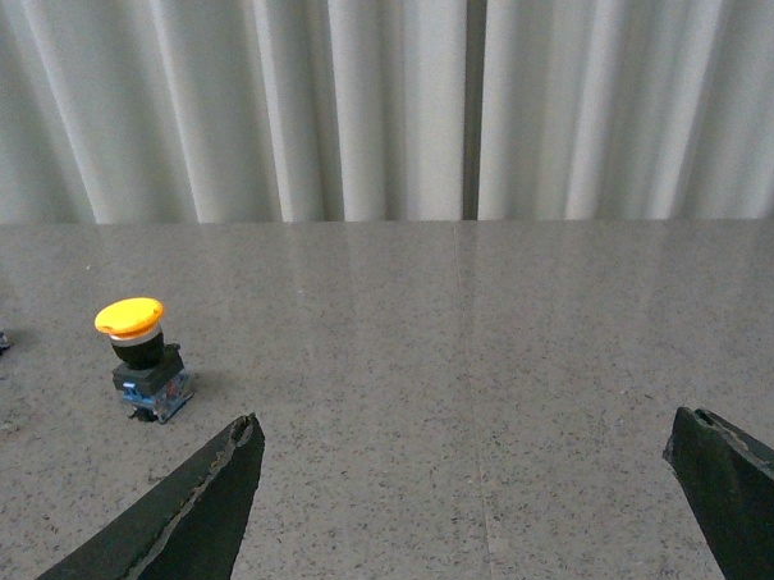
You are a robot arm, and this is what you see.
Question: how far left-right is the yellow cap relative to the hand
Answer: Left 18.2 cm.

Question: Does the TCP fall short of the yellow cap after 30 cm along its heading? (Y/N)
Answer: N.

